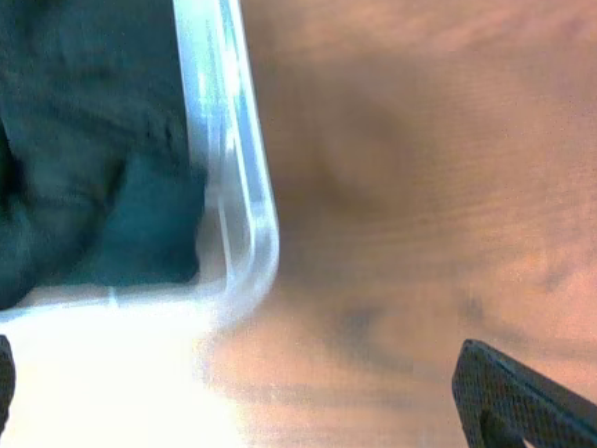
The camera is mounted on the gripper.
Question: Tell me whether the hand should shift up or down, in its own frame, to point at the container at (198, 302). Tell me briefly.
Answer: You'd move down.

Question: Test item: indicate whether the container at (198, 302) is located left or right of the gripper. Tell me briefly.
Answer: Measured against the claw, the container at (198, 302) lies left.

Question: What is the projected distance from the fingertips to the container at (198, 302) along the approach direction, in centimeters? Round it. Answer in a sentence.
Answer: To be level with the container at (198, 302), the gripper must still advance 16 cm.

